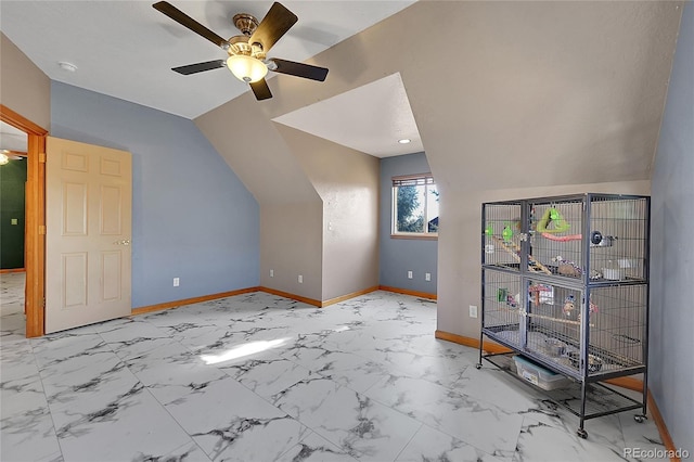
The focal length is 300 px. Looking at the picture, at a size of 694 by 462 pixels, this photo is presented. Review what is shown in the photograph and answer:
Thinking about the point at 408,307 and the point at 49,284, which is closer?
the point at 49,284

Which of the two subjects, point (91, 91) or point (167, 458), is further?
point (91, 91)

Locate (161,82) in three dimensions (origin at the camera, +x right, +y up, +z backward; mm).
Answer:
(-2004, 1595, -3207)

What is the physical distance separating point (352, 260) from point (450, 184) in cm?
233

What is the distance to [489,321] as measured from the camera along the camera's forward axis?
284cm

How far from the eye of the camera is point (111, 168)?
139 inches

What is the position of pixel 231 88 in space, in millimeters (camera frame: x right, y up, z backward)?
(-1266, 1563, -3262)

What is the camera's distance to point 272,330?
3385 mm

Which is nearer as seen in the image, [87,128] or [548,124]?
[548,124]

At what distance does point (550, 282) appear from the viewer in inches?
80.0

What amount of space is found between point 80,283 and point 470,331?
4.22 metres

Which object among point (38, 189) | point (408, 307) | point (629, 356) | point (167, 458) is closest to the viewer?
point (167, 458)

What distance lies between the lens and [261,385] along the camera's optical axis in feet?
7.23

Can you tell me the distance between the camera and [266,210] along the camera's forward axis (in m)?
5.27

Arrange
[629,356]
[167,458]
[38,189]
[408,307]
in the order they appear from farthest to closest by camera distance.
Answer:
[408,307] → [38,189] → [629,356] → [167,458]

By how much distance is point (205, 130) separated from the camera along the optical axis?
4398mm

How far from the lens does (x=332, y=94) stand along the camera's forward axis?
9.16ft

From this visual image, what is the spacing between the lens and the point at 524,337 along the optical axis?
2227 millimetres

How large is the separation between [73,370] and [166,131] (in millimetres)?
3039

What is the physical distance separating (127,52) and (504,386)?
164 inches

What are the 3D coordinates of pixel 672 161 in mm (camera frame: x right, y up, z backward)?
(1728, 371, -1578)

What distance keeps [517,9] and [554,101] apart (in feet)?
2.17

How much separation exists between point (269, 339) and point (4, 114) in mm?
3037
